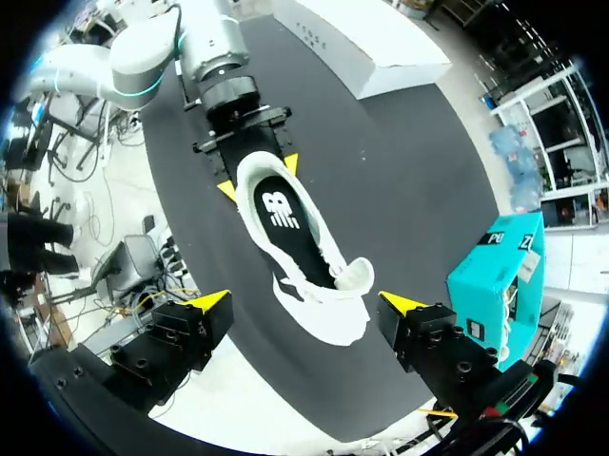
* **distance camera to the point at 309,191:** 31.3 centimetres
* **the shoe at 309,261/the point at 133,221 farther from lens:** the point at 133,221
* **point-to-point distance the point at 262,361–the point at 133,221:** 124.6 centimetres
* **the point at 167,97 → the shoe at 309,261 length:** 44.1 centimetres
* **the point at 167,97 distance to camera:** 28.9 centimetres
